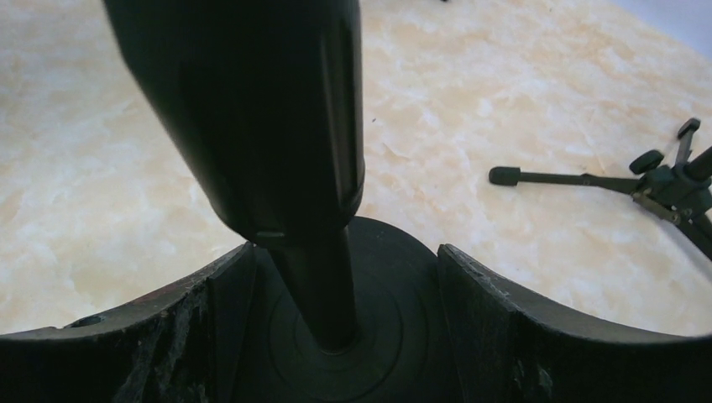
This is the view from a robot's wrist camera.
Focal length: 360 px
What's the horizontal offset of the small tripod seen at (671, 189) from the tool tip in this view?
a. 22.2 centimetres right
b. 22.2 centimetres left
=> a. 22.2 centimetres right
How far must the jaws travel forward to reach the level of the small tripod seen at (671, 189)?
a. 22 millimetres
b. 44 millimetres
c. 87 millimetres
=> c. 87 millimetres
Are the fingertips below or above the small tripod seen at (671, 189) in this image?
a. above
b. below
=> b. below
